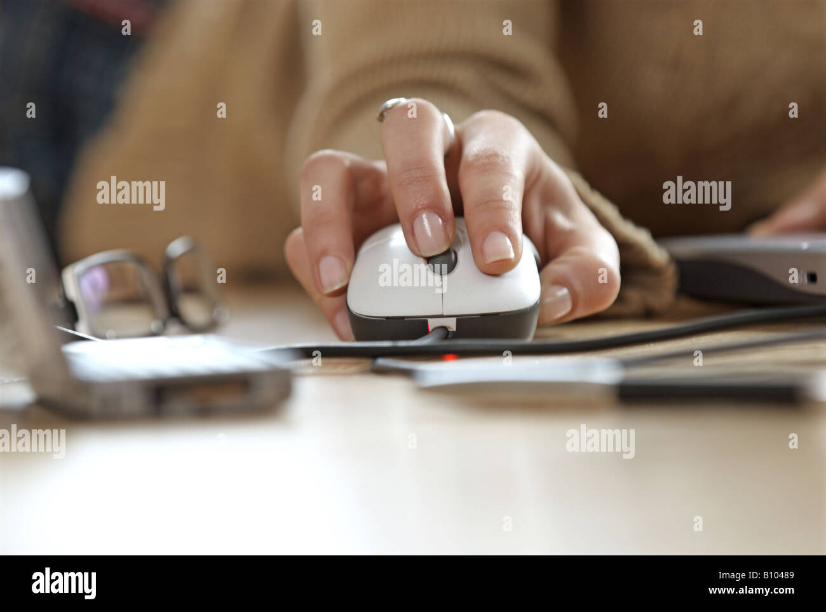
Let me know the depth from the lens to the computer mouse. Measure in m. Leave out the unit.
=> 0.337
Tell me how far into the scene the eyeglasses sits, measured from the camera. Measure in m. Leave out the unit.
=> 0.482
